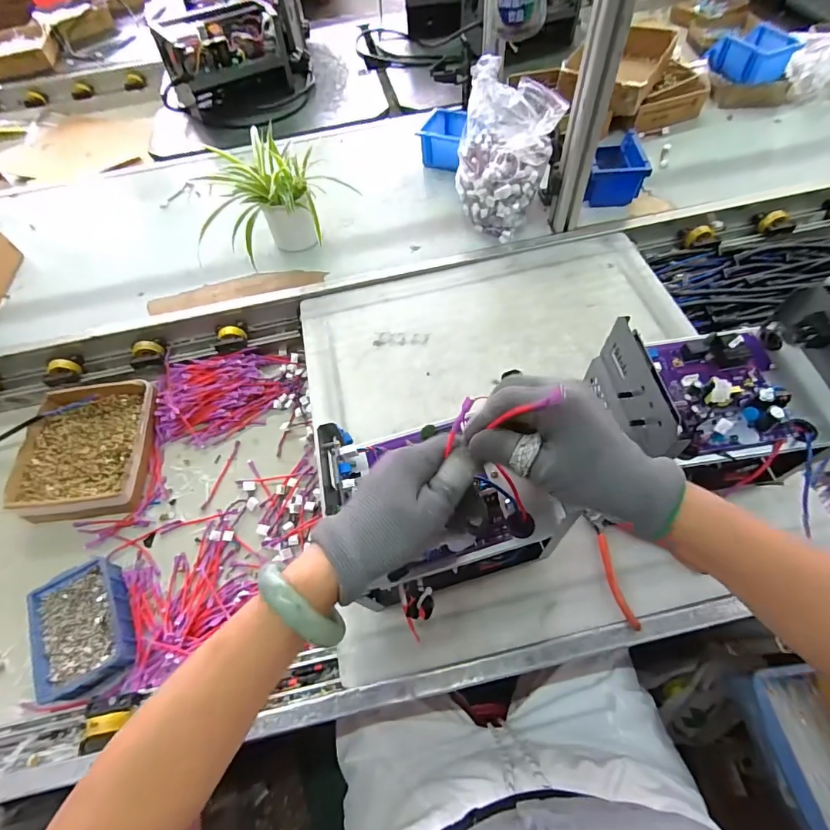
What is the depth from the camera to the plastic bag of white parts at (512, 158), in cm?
77.0
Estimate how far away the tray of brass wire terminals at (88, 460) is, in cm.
71.4
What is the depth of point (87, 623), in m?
0.56
